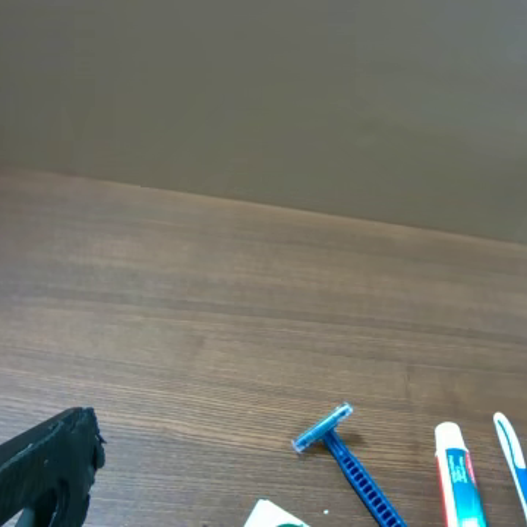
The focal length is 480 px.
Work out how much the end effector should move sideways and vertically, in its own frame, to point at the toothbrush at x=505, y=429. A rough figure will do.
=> The in-plane displacement from the gripper axis to the toothbrush at x=505, y=429 amounts to 12 centimetres right and 17 centimetres down.
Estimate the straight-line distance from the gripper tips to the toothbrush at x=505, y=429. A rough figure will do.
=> The fingertips are 27 centimetres from the toothbrush at x=505, y=429.
